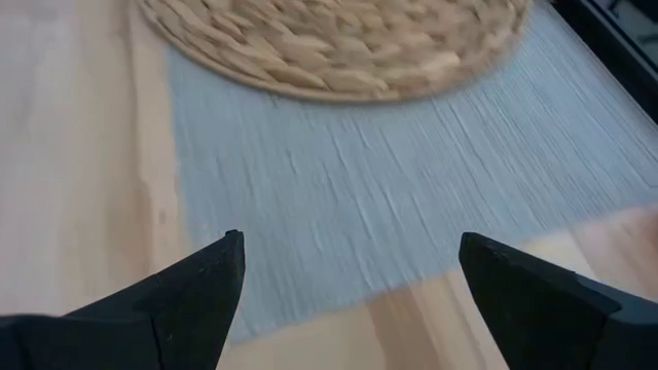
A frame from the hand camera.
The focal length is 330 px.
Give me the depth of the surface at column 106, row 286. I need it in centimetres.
18
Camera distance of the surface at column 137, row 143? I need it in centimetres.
22
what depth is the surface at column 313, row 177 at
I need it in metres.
0.22
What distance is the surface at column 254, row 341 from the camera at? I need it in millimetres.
170
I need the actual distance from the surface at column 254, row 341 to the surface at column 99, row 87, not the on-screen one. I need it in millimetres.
203
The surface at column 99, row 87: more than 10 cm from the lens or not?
Yes
